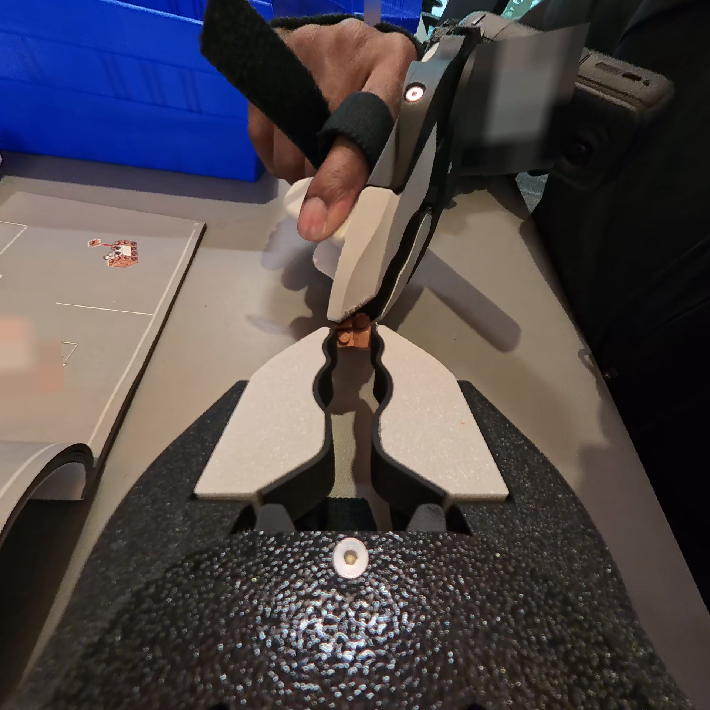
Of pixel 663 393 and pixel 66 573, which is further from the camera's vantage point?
pixel 663 393

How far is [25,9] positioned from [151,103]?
0.062 metres

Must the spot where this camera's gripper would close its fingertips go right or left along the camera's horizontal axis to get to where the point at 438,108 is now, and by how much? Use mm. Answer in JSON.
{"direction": "right", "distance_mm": 34}

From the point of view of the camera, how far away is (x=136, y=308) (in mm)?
184

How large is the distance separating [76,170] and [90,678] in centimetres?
33.5

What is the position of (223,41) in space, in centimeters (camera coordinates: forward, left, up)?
(10.1, 4.4, 10.6)

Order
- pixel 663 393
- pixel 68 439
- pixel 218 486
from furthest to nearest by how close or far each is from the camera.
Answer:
pixel 663 393, pixel 68 439, pixel 218 486

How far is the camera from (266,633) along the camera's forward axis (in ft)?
0.135

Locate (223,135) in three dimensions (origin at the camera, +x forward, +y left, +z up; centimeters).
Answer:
(23.8, 10.5, 17.5)

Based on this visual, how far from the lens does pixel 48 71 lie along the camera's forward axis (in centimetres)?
19.4

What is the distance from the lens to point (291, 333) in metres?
0.200

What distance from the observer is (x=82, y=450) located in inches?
4.93

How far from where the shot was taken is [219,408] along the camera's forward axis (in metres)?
0.084

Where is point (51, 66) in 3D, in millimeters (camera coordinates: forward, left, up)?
(192, 196, 186)

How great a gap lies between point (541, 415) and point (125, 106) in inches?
14.44

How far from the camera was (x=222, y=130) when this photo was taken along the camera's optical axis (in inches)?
9.24

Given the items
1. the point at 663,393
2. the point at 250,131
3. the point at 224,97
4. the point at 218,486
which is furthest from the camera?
the point at 224,97

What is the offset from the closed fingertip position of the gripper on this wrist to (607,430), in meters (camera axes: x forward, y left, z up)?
(0.066, -0.178, -0.063)

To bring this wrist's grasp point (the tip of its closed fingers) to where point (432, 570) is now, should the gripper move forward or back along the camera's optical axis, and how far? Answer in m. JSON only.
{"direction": "back", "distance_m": 0.095}

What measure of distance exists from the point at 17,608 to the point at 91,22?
29.9 centimetres

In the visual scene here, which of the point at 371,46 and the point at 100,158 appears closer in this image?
the point at 371,46

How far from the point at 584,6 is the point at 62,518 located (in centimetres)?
49.2

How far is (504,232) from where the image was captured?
31.6 centimetres

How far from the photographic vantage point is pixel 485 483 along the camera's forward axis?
6.4 cm

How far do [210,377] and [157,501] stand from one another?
122 mm

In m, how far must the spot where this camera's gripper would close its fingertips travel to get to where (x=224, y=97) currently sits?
0.211

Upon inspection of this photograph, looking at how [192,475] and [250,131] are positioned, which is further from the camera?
[250,131]
